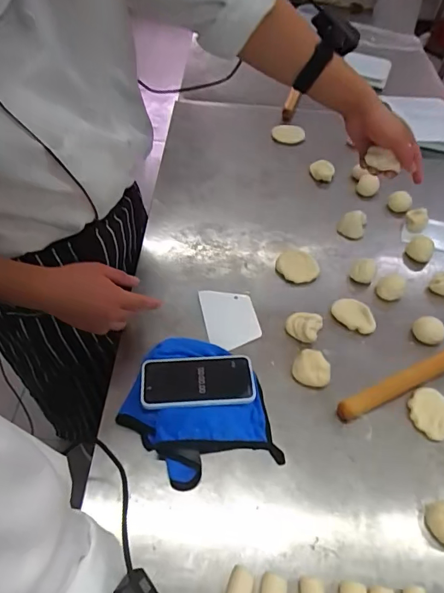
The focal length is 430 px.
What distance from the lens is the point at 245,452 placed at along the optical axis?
576mm

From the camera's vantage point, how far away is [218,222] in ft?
2.908

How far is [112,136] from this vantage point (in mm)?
597

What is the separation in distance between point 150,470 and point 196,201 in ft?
1.792

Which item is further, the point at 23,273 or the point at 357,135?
the point at 357,135

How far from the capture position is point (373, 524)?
20.32 inches

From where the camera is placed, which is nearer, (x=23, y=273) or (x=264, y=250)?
(x=23, y=273)

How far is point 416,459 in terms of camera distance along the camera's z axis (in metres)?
0.581

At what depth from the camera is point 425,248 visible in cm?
82.5

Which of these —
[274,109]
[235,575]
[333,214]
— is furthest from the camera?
[274,109]

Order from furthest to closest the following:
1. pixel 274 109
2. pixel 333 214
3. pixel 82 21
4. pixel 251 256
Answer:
1. pixel 274 109
2. pixel 333 214
3. pixel 251 256
4. pixel 82 21

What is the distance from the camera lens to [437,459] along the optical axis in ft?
1.896

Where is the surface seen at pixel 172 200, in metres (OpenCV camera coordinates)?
(-0.101, -0.194, 0.898)

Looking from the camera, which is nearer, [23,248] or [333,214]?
[23,248]

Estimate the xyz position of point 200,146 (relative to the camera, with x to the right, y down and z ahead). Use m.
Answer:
(-0.048, -0.343, 1.019)

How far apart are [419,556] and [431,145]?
930mm

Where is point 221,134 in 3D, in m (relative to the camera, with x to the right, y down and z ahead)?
(-0.002, -0.411, 1.131)

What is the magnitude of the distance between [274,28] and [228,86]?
0.567 meters

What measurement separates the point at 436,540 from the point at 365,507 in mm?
90

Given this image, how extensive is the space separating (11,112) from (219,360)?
400 mm

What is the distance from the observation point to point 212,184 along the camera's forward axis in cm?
94.1

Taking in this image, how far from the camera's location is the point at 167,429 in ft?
1.821

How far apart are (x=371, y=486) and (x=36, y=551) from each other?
16.40 inches
